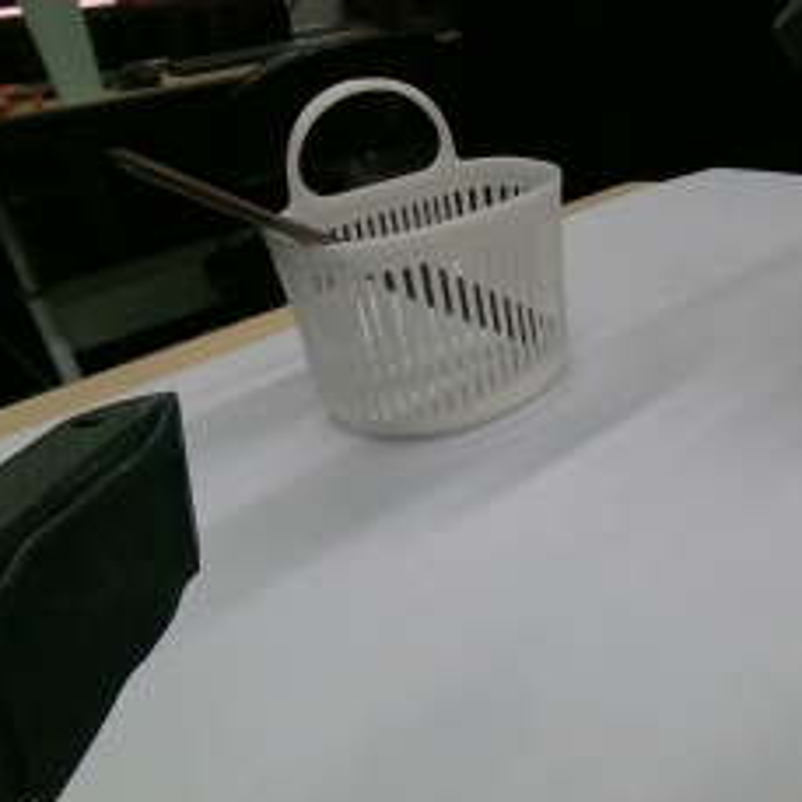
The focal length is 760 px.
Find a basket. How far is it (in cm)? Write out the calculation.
Pixel: (429, 299)
Endpoints: (276, 263), (559, 248)
Span in pixels = sqrt((559 - 276)^2 + (263 - 248)^2) = 283 px
Actual span: about 12.2 cm
Distance = focal length * actual span / span in pixels = 760 * 12.2 / 283 = 32.8 cm
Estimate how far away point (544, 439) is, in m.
0.335
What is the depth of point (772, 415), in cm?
33.1
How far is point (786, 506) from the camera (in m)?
0.276
